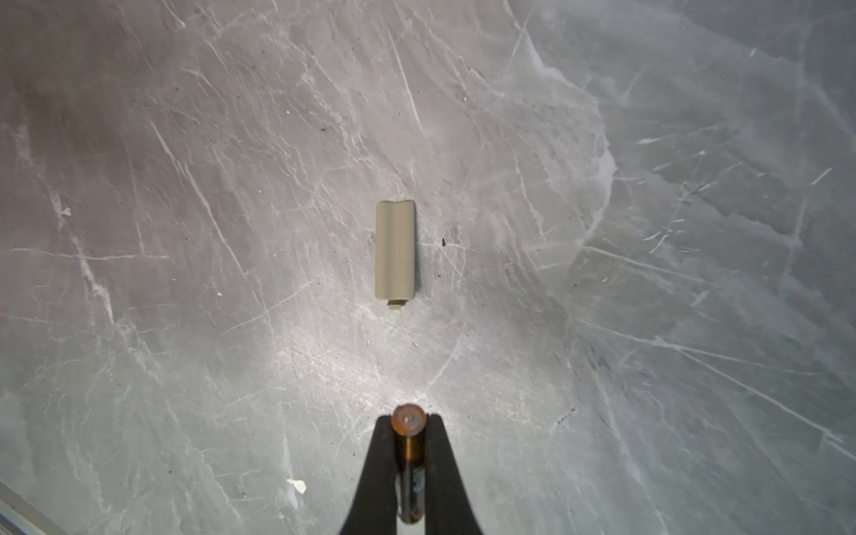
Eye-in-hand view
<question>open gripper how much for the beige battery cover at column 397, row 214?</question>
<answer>2.4 cm</answer>
